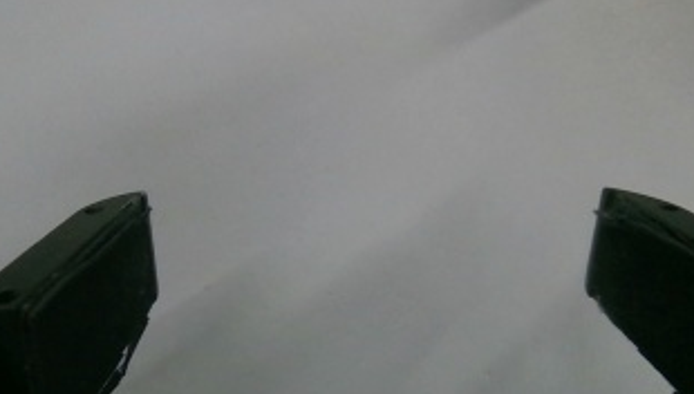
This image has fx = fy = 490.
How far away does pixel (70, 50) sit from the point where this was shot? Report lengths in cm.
Roughly 15.5 cm.
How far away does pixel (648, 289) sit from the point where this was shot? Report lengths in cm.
Roughly 8.1 cm.
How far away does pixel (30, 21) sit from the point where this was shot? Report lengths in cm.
Roughly 15.9 cm.
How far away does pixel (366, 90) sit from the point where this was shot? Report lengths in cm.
Roughly 15.9 cm.
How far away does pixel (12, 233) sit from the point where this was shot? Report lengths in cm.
Roughly 12.2 cm.
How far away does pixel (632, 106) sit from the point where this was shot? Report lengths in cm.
Roughly 16.8 cm.
